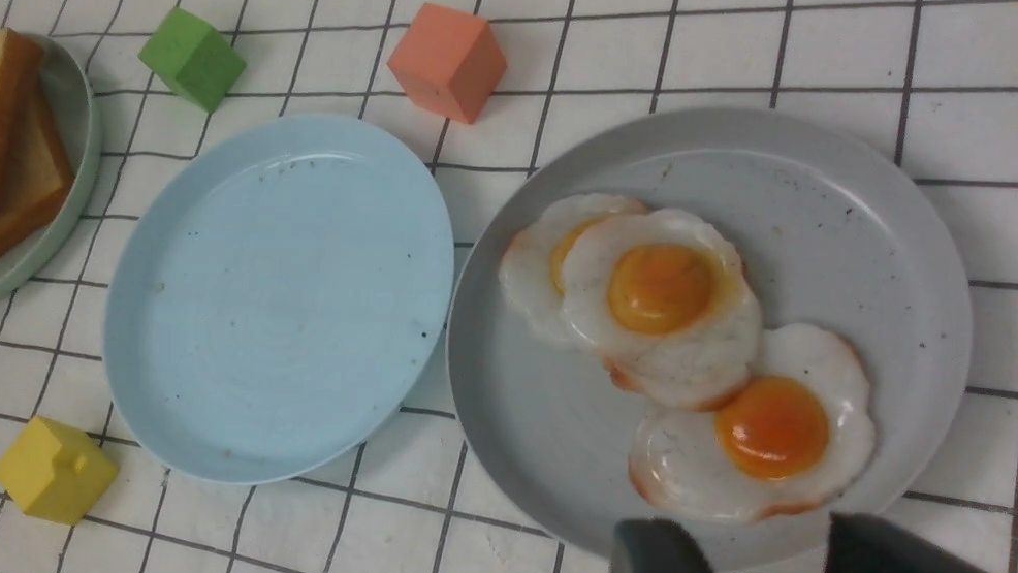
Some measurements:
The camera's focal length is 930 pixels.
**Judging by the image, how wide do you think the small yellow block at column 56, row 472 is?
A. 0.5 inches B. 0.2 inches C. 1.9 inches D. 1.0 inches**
C.

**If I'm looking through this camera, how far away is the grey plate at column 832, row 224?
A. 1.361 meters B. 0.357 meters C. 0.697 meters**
B.

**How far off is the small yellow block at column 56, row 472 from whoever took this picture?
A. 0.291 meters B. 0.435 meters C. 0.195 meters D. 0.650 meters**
B.

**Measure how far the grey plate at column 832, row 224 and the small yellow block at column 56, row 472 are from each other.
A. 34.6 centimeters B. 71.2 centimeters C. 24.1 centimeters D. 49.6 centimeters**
A.

